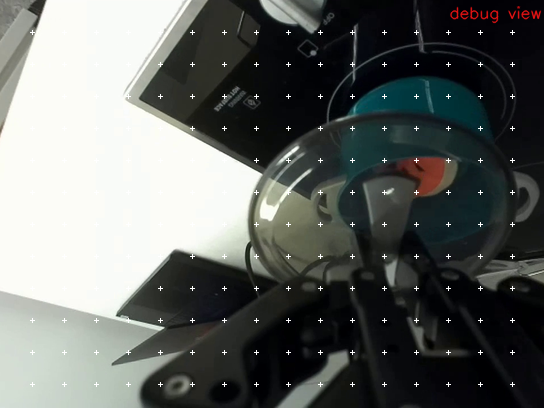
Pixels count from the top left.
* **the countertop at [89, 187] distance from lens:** 19.0 inches
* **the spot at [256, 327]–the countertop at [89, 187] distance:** 17.0 inches
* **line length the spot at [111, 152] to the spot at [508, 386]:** 16.1 inches
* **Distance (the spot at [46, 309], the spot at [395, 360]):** 39.6 inches
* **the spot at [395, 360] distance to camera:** 3.2 inches
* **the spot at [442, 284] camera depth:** 4.7 inches
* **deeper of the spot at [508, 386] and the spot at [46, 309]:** The spot at [46, 309]
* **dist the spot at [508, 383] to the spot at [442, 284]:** 1.9 inches
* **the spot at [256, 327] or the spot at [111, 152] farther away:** The spot at [111, 152]
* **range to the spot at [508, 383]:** 2.9 inches
